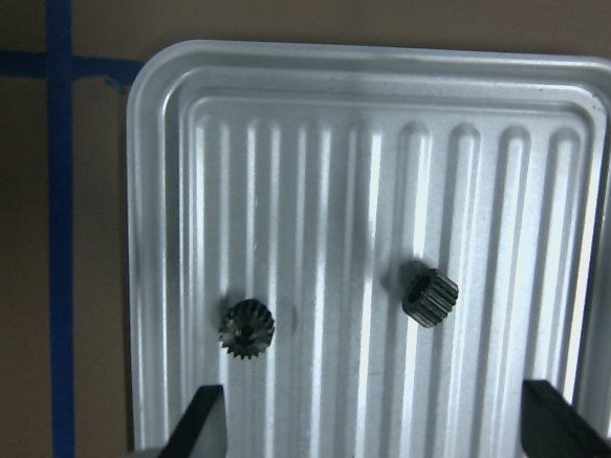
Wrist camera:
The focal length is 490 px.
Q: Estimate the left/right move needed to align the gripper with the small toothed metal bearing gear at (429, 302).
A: right by 2.5 centimetres
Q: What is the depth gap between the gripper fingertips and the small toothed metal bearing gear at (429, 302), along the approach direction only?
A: 3.2 centimetres
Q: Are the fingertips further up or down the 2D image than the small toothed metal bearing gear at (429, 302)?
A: down
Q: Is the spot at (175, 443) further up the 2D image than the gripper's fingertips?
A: no
